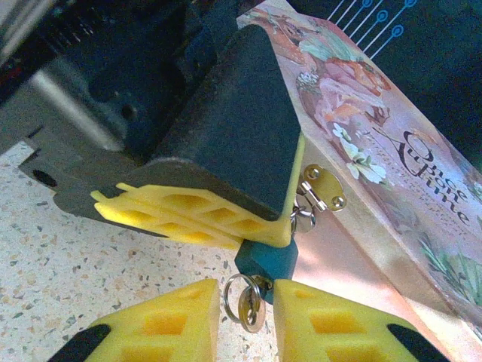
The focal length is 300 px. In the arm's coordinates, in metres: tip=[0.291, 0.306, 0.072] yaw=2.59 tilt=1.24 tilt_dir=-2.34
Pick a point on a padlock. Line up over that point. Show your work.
Padlock: at (268, 261)
Where the gripper would land: (246, 293)
Gap right in the image ≈ 0.003 m
Gap up in the image ≈ 0.008 m
Image right, in the arm's axes = (cos(yaw), sin(yaw)) = (cos(2.59), sin(2.59)) = (-0.852, 0.524)
Image up, in the arm's axes = (-sin(yaw), cos(yaw)) = (-0.524, -0.852)
Move = gap right × image right + gap up × image up = 0.003 × (-0.852, 0.524) + 0.008 × (-0.524, -0.852) = (-0.007, -0.005) m
Goal = tip + move = (0.291, 0.306) + (-0.007, -0.005) = (0.284, 0.301) m
Distance to move = √((-0.007)² + (-0.005)²) = 0.009 m
Already lined up (within 0.02 m)? 0.009 < 0.02, so yes
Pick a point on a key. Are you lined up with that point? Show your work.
Key: at (251, 308)
Where the gripper would land: (246, 293)
Gap right in the image ≈ 0.003 m
Gap up in the image ≈ -0.004 m
Image right, in the arm's axes = (cos(yaw), sin(yaw)) = (cos(2.59), sin(2.59)) = (-0.852, 0.524)
Image up, in the arm's axes = (-sin(yaw), cos(yaw)) = (-0.524, -0.852)
Move = gap right × image right + gap up × image up = 0.003 × (-0.852, 0.524) + (-0.004) × (-0.524, -0.852) = (0.000, 0.005) m
Goal = tip + move = (0.291, 0.306) + (0.000, 0.005) = (0.291, 0.311) m
Distance to move = √(0.000² + 0.005²) = 0.005 m
Lined up (within 0.02 m)? 0.005 < 0.02, so yes
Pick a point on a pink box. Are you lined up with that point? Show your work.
Pink box: at (392, 173)
Where the gripper would land: (246, 293)
Gap right in the image ≈ 0.072 m
Gap up in the image ≈ 0.066 m
Image right, in the arm's axes = (cos(yaw), sin(yaw)) = (cos(2.59), sin(2.59)) = (-0.852, 0.524)
Image up, in the arm's axes = (-sin(yaw), cos(yaw)) = (-0.524, -0.852)
Move = gap right × image right + gap up × image up = 0.072 × (-0.852, 0.524) + 0.066 × (-0.524, -0.852) = (-0.096, -0.019) m
Goal = tip + move = (0.291, 0.306) + (-0.096, -0.019) = (0.195, 0.287) m
Distance to move = √((-0.096)² + (-0.019)²) = 0.098 m
Lined up (within 0.02 m)? 0.098 ≥ 0.02, so no
